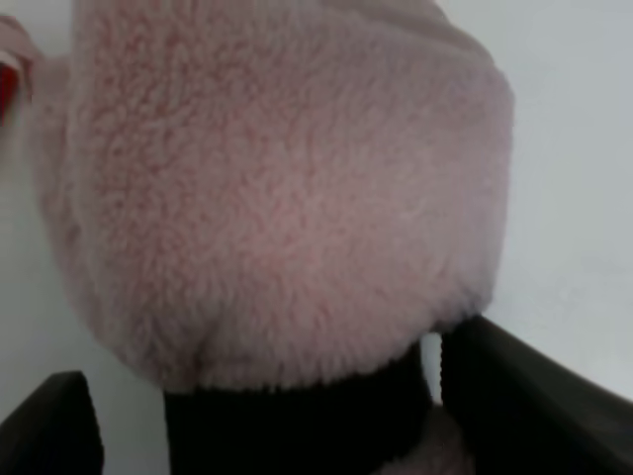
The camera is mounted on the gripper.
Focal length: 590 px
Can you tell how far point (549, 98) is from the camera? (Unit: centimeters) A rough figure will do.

Around 17cm

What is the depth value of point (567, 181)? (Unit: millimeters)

Around 164mm

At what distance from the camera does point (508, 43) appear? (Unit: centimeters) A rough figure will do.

Around 17cm

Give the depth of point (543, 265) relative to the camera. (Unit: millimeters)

Around 165mm

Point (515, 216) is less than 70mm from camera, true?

No

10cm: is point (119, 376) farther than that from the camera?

Yes

